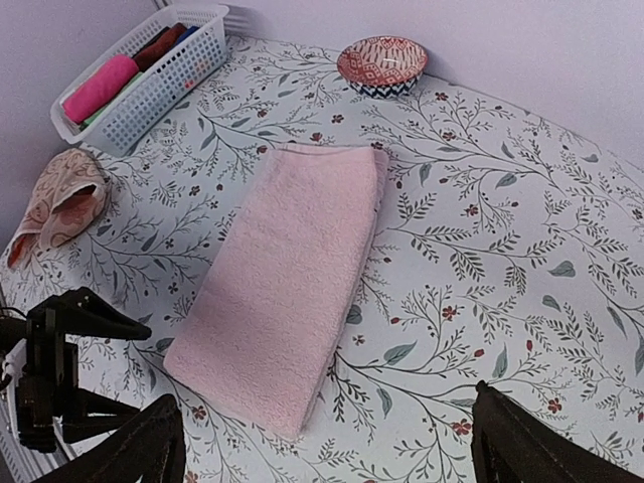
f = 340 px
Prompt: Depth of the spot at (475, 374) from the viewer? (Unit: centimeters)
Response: about 26.8 cm

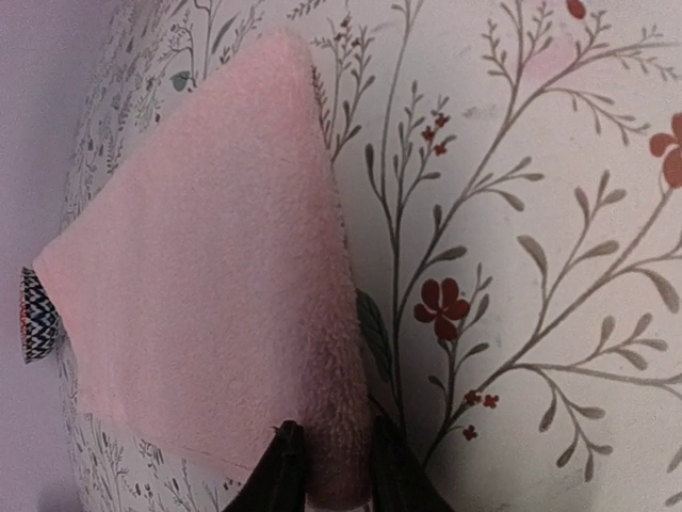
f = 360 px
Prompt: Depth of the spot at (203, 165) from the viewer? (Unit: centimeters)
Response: about 14.4 cm

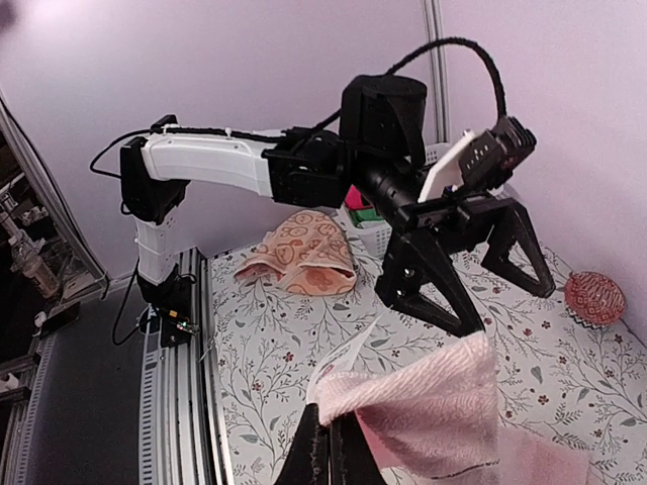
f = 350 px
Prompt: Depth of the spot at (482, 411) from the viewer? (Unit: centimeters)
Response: about 9.8 cm

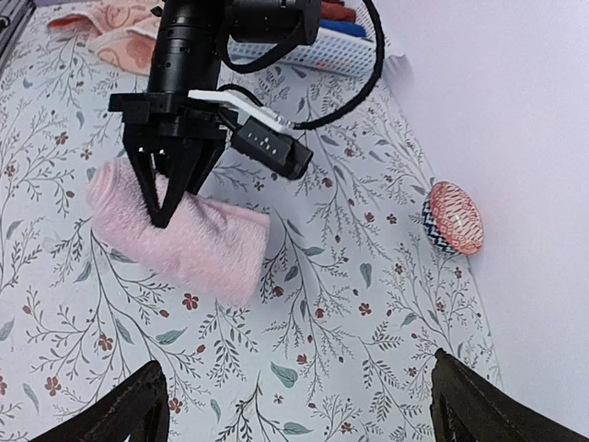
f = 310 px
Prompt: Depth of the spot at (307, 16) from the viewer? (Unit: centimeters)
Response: about 18.1 cm

